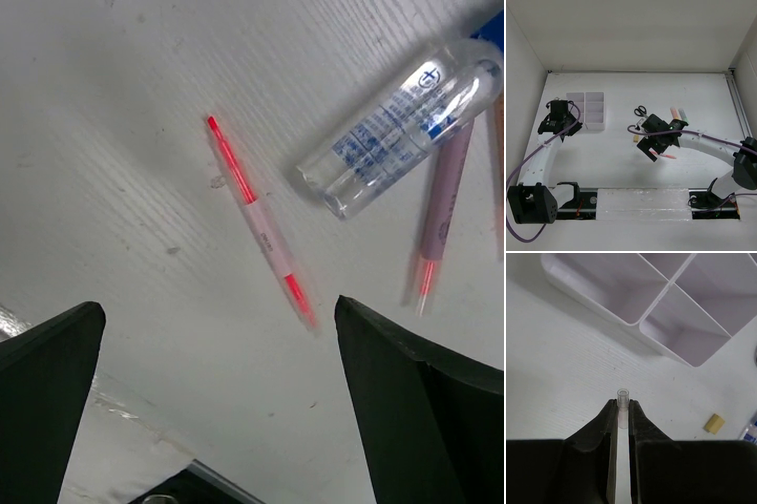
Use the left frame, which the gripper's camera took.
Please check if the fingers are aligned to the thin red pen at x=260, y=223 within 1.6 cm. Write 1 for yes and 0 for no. 0
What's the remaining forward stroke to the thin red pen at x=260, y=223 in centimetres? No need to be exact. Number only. 7
